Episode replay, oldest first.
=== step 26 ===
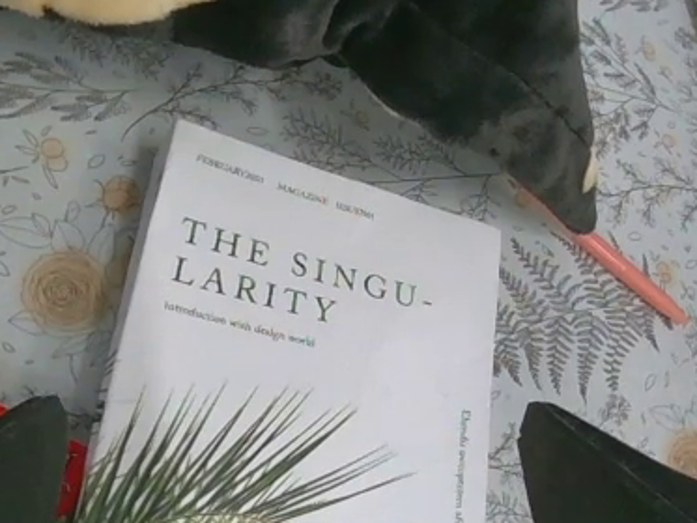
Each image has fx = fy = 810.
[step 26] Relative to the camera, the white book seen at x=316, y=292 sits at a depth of thirty-six centimetres.
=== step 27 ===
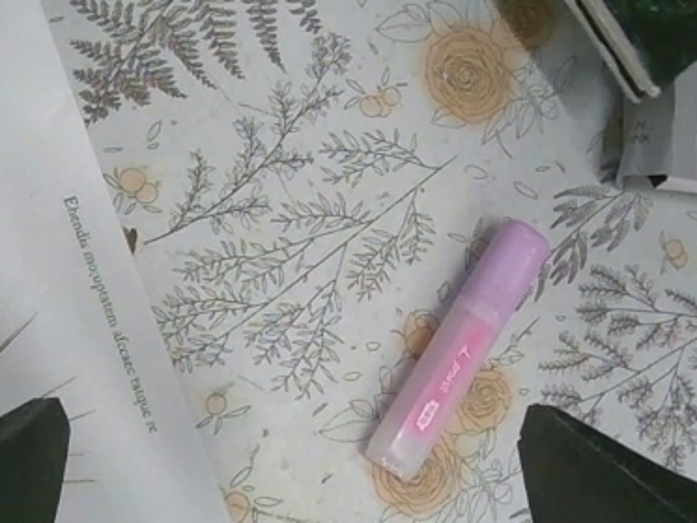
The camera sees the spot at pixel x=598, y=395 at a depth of thirty-seven centimetres.
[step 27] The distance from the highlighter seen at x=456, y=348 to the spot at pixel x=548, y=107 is twelve centimetres.
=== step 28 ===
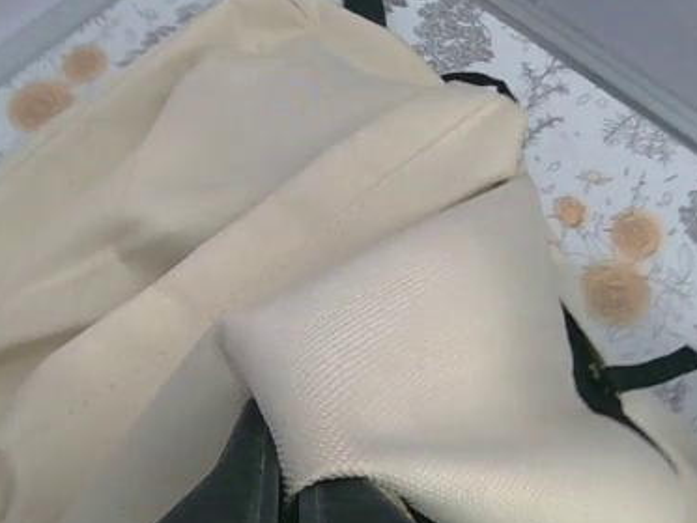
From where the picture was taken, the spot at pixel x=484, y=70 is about fifty-three centimetres away.
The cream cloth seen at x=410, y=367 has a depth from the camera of thirteen centimetres.
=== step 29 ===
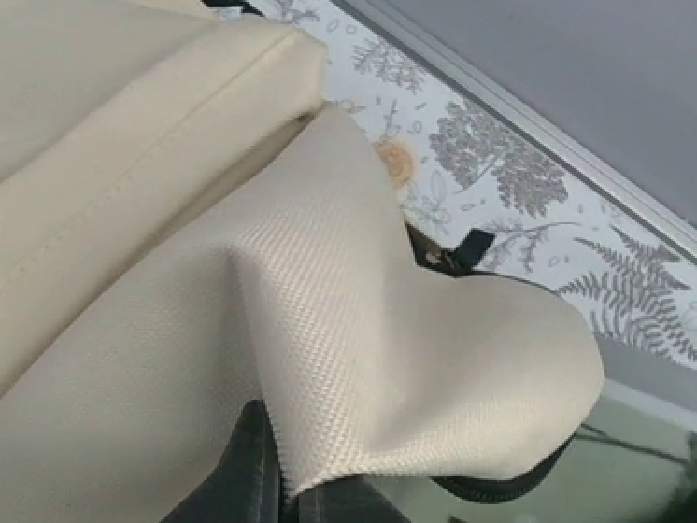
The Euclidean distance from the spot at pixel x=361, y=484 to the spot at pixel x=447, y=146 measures forty centimetres.
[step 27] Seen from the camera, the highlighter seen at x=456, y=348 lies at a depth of thirty-three centimetres.
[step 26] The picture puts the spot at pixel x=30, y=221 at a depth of thirty-seven centimetres.
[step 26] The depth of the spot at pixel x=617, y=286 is forty-nine centimetres.
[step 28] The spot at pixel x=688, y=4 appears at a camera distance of fifty-one centimetres.
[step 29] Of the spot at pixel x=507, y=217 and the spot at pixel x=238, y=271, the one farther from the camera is the spot at pixel x=507, y=217.
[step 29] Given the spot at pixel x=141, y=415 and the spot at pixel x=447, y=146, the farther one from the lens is the spot at pixel x=447, y=146.
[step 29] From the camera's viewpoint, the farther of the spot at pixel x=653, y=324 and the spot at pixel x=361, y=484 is the spot at pixel x=653, y=324.
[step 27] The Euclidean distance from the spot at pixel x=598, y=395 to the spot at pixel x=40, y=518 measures twenty-nine centimetres.
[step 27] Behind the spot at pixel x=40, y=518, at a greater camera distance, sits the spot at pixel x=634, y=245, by twenty-five centimetres.
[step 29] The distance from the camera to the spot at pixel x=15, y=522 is fifteen centimetres.
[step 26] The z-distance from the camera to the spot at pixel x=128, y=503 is thirty centimetres.
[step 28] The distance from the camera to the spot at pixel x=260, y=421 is thirteen centimetres.
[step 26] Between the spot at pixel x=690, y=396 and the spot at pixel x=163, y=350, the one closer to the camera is the spot at pixel x=163, y=350.
